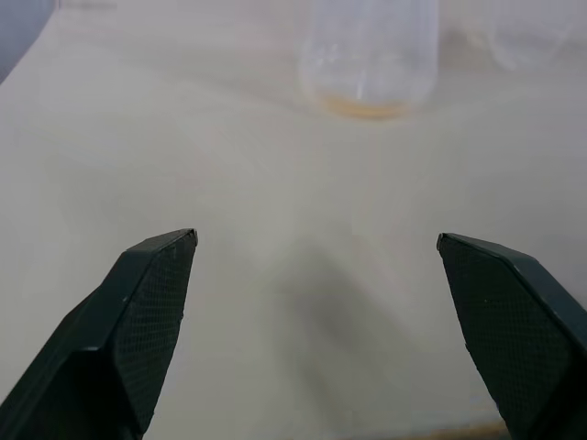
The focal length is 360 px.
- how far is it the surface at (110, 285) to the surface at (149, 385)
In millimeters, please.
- about 21 mm
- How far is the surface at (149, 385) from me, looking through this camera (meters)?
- about 0.068 m
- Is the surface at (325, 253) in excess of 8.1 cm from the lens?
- yes
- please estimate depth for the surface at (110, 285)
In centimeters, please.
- about 6.5 cm
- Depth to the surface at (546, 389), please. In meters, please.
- about 0.061 m
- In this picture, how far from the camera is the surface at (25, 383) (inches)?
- about 2.1 in
